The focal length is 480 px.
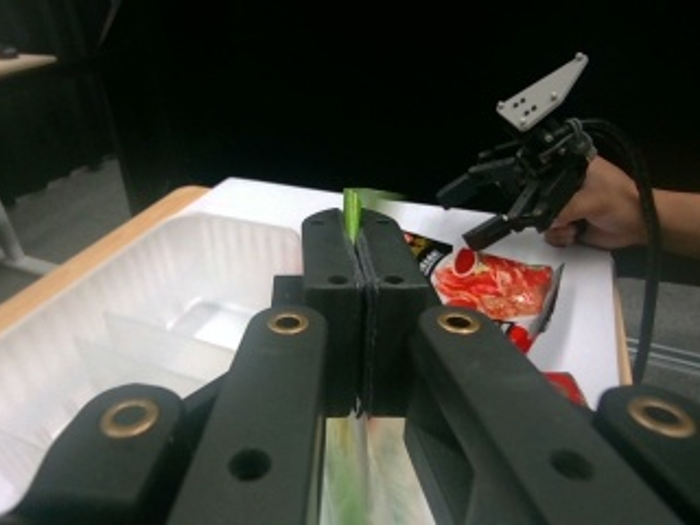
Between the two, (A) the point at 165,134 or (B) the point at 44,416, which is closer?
(B) the point at 44,416

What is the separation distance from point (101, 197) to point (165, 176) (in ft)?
2.883

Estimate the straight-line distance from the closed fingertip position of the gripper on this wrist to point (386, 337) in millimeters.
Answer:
29

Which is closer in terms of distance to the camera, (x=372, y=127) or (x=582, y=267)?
(x=582, y=267)

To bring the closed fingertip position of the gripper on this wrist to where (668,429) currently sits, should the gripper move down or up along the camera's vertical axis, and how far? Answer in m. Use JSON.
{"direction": "down", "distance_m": 0.018}

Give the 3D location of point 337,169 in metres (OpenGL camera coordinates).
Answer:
(-0.038, 0.267, -1.364)

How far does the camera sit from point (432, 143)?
1225mm

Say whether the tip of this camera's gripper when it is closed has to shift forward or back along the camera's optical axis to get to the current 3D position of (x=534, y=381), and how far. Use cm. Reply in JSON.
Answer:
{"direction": "back", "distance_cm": 4.7}

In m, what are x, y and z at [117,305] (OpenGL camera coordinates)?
(-0.181, -0.033, -0.354)

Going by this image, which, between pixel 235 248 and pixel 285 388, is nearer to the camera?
pixel 285 388

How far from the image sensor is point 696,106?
2.984 ft

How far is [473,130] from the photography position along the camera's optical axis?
116.9cm

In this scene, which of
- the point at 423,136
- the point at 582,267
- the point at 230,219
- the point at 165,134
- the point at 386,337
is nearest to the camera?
the point at 386,337

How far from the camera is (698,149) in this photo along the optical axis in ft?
3.062

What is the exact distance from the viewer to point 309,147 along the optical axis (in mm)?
1365

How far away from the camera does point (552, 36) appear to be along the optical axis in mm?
1016

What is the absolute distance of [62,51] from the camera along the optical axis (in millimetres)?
2021

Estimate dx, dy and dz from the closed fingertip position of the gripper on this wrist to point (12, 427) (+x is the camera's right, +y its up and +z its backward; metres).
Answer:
(-0.217, -0.103, -0.173)

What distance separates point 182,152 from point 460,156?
867mm

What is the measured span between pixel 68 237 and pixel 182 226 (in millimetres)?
1790

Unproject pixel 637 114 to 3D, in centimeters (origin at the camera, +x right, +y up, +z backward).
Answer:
(55.5, 28.7, -95.8)

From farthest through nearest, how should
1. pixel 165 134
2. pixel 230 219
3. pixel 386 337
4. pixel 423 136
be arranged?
pixel 165 134 → pixel 423 136 → pixel 230 219 → pixel 386 337

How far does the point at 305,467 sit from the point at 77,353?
1.108 feet

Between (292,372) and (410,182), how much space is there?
1264 mm

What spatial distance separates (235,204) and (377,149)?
72.9cm

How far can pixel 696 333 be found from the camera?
1.457m

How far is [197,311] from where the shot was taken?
43.8cm
